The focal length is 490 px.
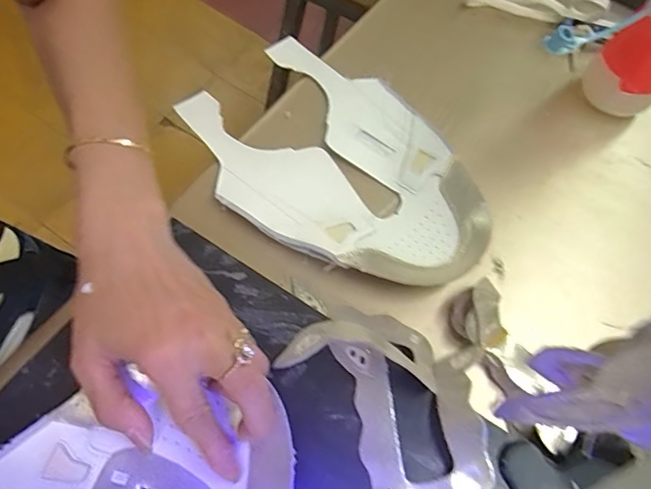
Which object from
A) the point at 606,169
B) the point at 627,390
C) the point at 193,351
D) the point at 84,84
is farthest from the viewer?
the point at 606,169

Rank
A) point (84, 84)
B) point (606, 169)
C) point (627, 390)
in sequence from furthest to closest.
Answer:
point (606, 169), point (84, 84), point (627, 390)

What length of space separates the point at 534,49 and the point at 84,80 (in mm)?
404

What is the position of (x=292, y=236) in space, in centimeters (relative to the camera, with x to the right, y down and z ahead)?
(-2.3, -0.5, 35.1)

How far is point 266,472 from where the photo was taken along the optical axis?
0.259 metres

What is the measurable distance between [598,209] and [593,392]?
330mm

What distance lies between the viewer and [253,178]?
37.7 cm

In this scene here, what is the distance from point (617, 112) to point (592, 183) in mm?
86

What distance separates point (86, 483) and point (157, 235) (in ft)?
0.439

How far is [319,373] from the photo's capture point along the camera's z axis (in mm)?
298

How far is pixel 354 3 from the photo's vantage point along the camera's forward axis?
2.644 ft

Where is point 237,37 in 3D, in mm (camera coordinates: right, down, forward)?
(-250, -590, 1402)

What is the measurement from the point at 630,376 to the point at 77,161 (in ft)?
0.916

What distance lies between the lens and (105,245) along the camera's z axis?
26.3 cm

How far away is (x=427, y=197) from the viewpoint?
1.266ft

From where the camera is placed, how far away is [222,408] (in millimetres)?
279

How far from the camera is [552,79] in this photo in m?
0.488

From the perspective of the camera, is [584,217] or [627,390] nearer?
[627,390]

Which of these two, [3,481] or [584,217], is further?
[584,217]

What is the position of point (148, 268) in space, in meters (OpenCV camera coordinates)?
(-0.095, 0.013, 0.263)

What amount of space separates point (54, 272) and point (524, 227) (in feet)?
1.254

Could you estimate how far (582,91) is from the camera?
462 millimetres

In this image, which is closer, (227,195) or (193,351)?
(193,351)
